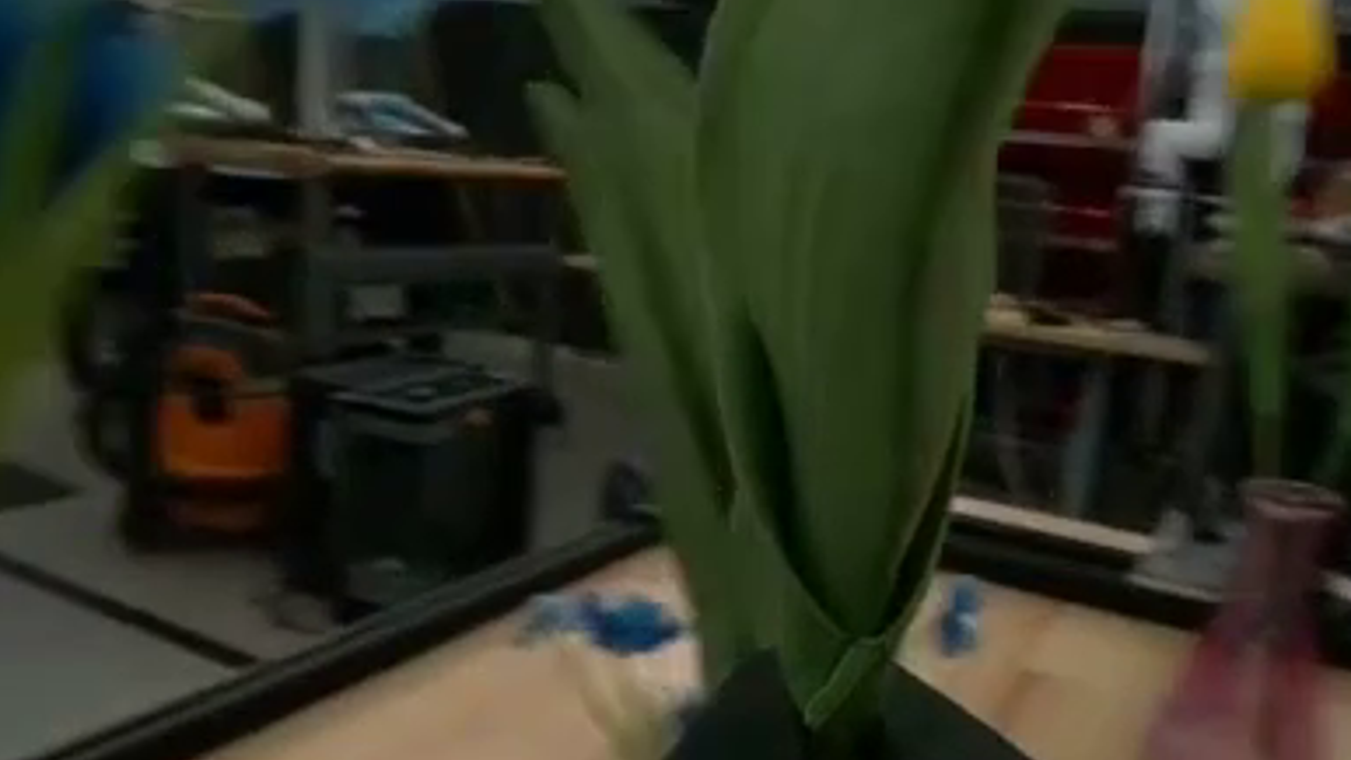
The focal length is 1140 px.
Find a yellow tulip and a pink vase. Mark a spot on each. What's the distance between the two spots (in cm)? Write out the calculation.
Yellow tulip: at (1282, 29), depth: about 41.0 cm
Pink vase: at (1233, 744), depth: about 42.2 cm
Offset across the image: about 26.3 cm
Depth offset = 42.2 - 41.0 = 1.2 cm
Total distance = sqrt(offset across the image^2 + depth offset^2) = sqrt(26.3^2 + 1.2^2) = 26.3 cm
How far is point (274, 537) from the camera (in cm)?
275.5
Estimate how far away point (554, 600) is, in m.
0.632
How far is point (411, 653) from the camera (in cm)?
54.7
